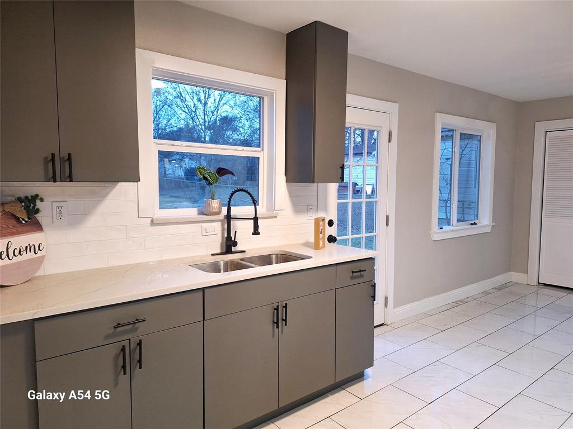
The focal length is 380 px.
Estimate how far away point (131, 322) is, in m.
1.635
